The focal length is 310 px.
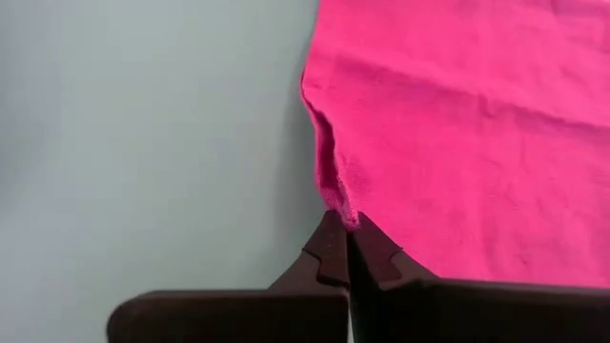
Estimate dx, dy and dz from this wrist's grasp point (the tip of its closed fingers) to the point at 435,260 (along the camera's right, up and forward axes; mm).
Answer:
(50, -23, 37)

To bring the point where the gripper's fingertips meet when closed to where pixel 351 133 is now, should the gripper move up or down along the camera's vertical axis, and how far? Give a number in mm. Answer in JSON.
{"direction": "up", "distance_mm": 40}

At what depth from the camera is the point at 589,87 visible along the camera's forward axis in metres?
0.21

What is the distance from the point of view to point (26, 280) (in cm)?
13.4

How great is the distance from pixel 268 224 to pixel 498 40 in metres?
0.19

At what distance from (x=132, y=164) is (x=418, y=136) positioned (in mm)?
157

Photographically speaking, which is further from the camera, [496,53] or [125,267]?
[496,53]

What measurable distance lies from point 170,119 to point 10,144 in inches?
3.06

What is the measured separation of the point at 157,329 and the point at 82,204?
0.15 metres

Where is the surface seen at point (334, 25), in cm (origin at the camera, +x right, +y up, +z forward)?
(1.7, 9.2, 19.2)

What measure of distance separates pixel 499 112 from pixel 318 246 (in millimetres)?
171

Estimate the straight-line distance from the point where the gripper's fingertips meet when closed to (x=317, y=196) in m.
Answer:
0.06

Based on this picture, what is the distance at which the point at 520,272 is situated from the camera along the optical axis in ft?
0.50

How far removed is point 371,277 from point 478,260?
114 mm

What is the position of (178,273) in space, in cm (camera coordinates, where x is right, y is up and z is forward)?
(-6.0, -4.7, 14.2)

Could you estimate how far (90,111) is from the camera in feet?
0.55

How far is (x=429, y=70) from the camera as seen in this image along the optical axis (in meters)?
0.19

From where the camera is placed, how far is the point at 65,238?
142 mm

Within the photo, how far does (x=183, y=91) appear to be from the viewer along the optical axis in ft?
0.59

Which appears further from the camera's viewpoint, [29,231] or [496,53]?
[496,53]

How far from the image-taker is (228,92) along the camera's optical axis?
0.607 ft

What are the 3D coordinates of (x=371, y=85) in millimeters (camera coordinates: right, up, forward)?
(38, 52, 182)

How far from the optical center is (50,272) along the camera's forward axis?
13.6 cm

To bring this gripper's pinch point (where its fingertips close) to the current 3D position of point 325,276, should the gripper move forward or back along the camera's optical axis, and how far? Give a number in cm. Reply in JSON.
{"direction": "back", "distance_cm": 4.7}
